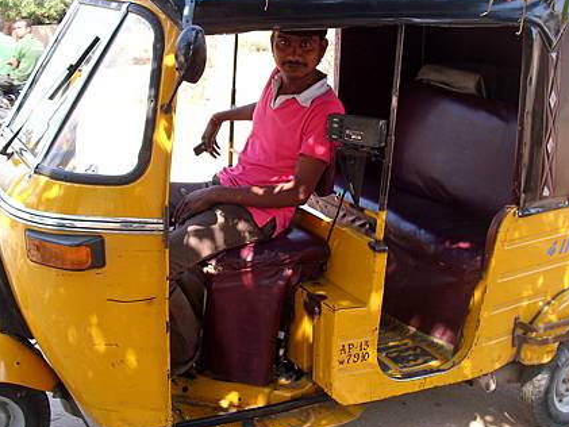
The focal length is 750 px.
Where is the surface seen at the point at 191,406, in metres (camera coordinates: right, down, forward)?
(-0.42, 0.87, 3.36)

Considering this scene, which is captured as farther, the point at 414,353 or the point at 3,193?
the point at 414,353

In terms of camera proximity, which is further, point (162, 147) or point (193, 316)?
point (193, 316)

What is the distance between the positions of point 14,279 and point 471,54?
301 cm

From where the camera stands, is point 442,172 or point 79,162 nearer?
point 79,162

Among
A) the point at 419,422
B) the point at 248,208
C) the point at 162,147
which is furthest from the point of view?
the point at 419,422

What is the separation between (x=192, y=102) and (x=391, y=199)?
9600 millimetres

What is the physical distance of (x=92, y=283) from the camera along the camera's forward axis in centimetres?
278

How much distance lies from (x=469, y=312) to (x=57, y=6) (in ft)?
115

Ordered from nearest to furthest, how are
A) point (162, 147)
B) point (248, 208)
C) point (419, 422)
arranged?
point (162, 147), point (248, 208), point (419, 422)

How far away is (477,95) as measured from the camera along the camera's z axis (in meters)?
4.20

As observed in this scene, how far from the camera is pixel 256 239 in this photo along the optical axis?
333 cm

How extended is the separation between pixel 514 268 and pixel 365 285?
752mm

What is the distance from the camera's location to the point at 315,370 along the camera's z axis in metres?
3.33

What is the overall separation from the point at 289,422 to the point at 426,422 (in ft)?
3.37

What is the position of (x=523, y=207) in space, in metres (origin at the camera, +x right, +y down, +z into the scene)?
(1.09, -0.03, 3.38)

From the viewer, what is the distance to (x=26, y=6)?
34.9 metres

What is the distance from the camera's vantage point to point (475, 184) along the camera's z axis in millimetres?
3990

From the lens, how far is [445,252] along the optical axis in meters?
3.64

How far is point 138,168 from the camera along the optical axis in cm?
278

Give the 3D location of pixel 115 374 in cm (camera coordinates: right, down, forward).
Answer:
(-66, 63, 291)

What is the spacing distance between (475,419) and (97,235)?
7.99 feet

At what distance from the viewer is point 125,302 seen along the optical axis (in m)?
2.82
